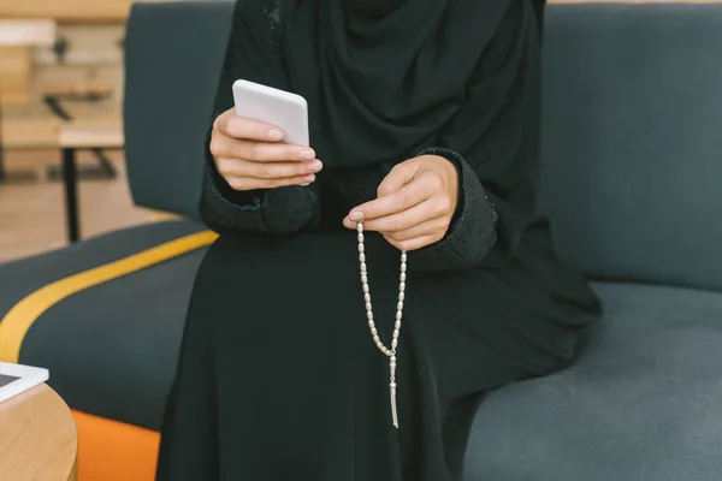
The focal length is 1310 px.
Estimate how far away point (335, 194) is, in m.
1.629
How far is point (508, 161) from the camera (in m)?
1.550
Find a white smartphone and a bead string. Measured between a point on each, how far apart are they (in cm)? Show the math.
White smartphone: pixel (273, 110), depth ≈ 129.1 cm
Bead string: pixel (373, 324), depth ≈ 137.9 cm
Gap across the image ≈ 23.9 cm
Depth gap = 137.9 - 129.1 = 8.8 cm
Distance = √(gap across the image² + depth gap²) = √(23.9² + 8.8²) = 25.5 cm
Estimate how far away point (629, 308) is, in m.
1.797
